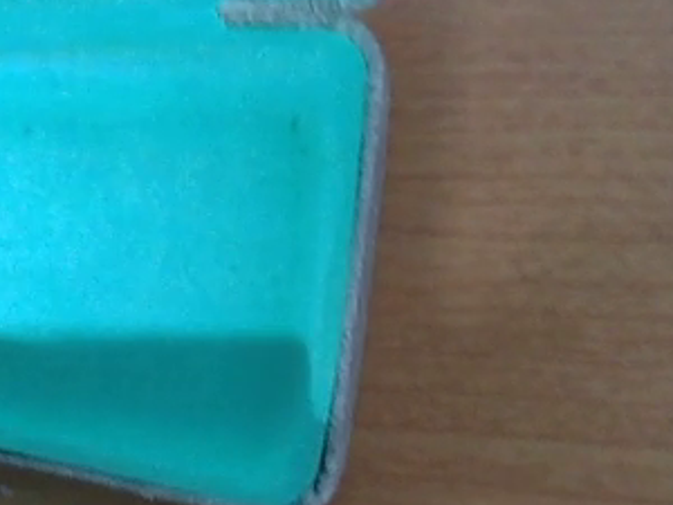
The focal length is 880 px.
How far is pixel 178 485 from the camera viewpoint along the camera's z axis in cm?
11.5

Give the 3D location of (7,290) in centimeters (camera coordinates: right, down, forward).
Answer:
(-5.4, 0.6, 13.8)

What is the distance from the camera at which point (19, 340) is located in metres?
0.14

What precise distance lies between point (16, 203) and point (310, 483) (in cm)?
6.7

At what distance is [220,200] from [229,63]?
2.0 cm

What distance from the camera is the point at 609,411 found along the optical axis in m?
0.12

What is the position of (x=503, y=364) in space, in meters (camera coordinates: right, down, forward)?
(0.023, 0.016, 0.125)

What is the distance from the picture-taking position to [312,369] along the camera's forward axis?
11.9cm

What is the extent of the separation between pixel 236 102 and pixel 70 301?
40mm

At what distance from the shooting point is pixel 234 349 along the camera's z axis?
13.0 centimetres

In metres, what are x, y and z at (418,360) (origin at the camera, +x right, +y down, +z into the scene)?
(0.011, 0.015, 0.127)

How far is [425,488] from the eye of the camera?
12.6cm

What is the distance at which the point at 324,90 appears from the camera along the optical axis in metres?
0.12

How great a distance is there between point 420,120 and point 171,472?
0.06m

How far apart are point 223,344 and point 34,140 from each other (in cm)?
4.5

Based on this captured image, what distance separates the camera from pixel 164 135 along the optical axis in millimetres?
134

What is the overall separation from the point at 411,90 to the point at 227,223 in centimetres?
3.2

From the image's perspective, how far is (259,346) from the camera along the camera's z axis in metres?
0.13
